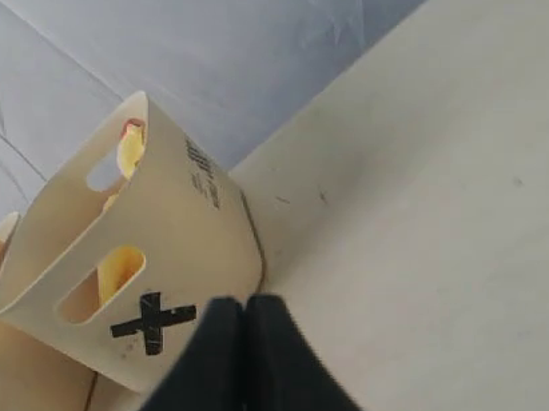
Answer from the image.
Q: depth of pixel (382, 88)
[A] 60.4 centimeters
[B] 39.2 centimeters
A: A
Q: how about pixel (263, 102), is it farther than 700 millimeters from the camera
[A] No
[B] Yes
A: B
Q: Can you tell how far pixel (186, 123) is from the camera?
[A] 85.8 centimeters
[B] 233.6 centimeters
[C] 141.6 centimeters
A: A
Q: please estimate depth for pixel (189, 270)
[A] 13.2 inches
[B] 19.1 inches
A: B
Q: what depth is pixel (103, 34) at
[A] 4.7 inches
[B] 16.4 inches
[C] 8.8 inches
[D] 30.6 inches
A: D
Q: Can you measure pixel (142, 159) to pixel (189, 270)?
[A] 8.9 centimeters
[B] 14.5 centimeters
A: A
